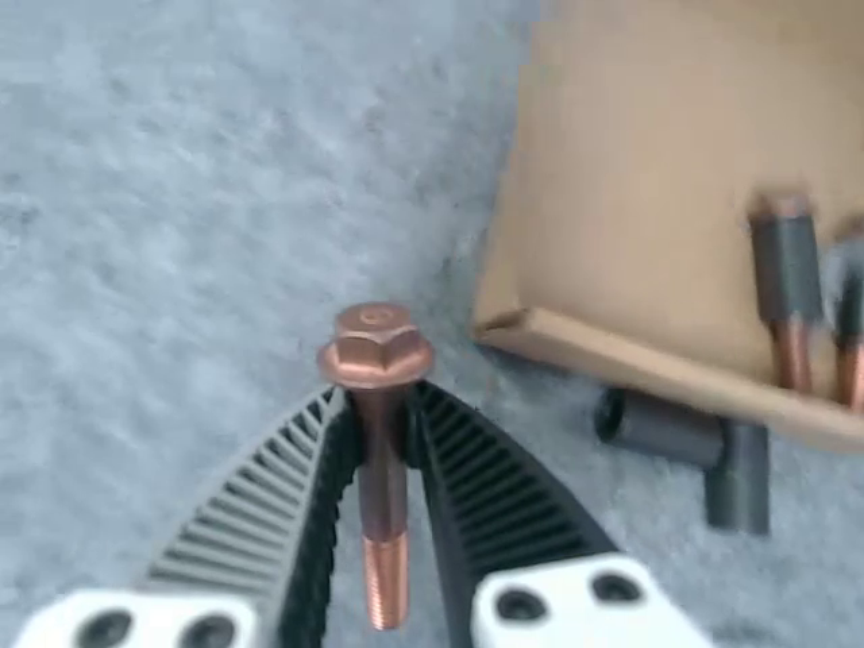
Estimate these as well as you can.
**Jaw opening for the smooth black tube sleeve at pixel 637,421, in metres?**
Around 0.016 metres.

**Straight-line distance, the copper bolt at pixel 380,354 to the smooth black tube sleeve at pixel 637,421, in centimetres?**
Around 9.5 centimetres.

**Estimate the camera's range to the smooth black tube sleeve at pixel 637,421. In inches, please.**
Around 7.0 inches.

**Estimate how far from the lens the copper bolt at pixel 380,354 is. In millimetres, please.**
Around 116 millimetres.

